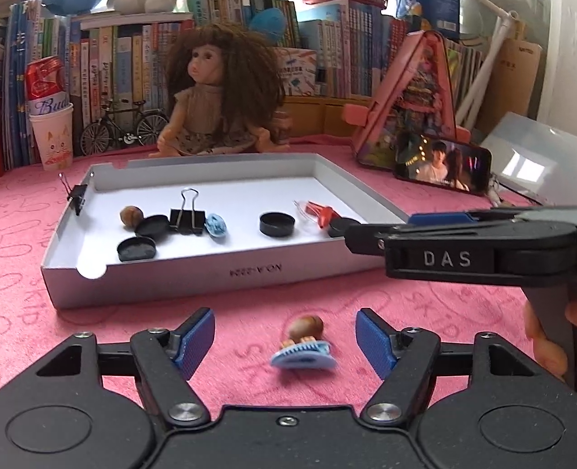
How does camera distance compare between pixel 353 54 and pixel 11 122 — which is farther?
pixel 353 54

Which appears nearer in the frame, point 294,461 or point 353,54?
point 294,461

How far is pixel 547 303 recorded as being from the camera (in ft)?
0.398

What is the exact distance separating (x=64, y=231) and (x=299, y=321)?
7.94 inches

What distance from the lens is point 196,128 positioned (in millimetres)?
511

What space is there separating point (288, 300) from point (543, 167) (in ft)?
2.025

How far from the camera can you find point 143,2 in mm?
471

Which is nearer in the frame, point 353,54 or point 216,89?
point 216,89

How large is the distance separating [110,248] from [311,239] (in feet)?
0.597

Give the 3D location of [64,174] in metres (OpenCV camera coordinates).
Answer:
(-0.344, -0.091, 0.429)

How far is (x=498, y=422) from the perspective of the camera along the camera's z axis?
4.9 cm

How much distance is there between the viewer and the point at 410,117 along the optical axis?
20.00 inches

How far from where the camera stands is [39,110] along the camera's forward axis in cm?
37.8

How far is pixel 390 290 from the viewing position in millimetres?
255

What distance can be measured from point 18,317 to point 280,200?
0.293 meters

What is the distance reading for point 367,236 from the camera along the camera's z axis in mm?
181

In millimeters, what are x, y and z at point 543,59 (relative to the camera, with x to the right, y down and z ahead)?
(604, -411, 544)

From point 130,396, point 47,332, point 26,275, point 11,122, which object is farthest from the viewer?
point 11,122

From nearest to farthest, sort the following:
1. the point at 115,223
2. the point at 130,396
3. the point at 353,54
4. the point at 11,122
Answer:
the point at 130,396, the point at 115,223, the point at 11,122, the point at 353,54

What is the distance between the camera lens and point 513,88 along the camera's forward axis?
2.097 feet

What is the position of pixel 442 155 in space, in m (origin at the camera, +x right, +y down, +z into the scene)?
(0.246, -0.126, 0.489)

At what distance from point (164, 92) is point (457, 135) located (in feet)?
1.721

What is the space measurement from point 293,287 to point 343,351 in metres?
0.068
